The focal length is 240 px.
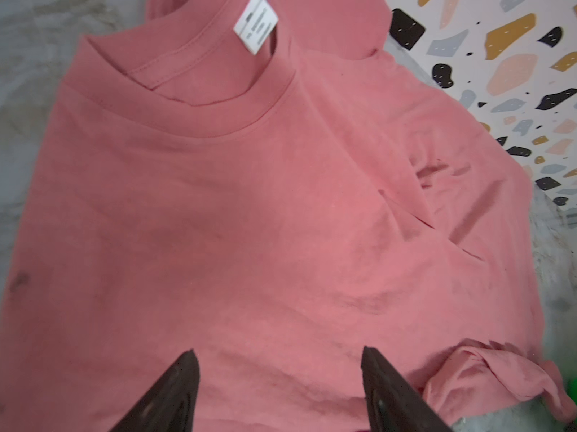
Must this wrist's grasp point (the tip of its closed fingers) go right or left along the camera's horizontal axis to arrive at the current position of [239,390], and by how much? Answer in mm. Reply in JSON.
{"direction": "left", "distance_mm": 26}

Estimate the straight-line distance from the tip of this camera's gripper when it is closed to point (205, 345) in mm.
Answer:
68

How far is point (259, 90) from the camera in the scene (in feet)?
0.643

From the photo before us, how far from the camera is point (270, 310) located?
165 millimetres

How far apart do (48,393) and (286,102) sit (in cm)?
22.1

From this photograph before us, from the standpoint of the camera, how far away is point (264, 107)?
0.195 meters

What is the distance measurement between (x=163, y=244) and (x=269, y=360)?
3.82 inches

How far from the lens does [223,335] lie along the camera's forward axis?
146mm

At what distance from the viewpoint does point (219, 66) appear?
181 millimetres

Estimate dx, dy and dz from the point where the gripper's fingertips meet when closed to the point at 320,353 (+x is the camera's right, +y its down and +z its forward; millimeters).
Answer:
(28, 42, 87)

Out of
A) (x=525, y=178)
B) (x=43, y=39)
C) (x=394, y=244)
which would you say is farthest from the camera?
(x=525, y=178)

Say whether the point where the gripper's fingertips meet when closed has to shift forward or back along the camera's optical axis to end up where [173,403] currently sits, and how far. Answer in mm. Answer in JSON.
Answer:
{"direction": "back", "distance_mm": 21}

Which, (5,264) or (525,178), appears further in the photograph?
(525,178)

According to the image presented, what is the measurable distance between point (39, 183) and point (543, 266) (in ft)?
2.291

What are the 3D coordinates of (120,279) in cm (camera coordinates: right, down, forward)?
(-8.9, 3.1, 12.5)

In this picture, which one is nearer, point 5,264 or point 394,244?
point 5,264

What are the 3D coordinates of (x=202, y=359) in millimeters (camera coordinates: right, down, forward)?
(-50, 78, 137)

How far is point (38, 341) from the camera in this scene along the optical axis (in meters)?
0.104

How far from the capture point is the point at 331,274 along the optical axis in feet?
0.650

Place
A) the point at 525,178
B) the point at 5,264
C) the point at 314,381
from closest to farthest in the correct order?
the point at 5,264
the point at 314,381
the point at 525,178

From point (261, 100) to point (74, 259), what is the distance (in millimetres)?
156

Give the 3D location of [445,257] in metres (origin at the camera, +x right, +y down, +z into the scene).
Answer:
(0.184, 0.047, 0.291)

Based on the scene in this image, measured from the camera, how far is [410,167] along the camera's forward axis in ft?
0.940

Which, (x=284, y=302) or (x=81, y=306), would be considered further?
(x=284, y=302)

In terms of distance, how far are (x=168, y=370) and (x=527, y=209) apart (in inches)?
24.79

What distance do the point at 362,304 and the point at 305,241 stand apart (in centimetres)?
7.6

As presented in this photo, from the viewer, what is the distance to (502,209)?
0.405 metres
